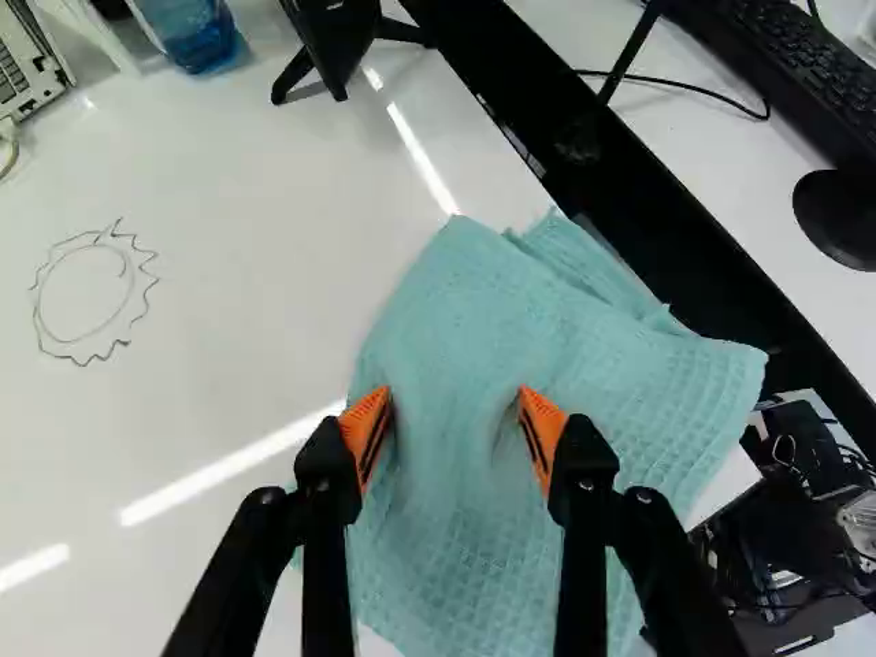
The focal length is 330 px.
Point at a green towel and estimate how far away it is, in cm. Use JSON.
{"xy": [590, 322], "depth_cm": 20.5}
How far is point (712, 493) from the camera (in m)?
0.191
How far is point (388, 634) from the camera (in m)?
0.170
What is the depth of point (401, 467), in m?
0.189
